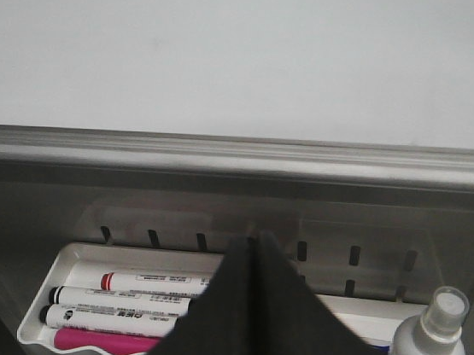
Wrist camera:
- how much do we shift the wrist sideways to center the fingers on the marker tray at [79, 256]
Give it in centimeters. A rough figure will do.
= left: 14
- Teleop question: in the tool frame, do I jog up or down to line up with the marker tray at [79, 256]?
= down
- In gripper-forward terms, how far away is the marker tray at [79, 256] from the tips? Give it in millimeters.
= 200
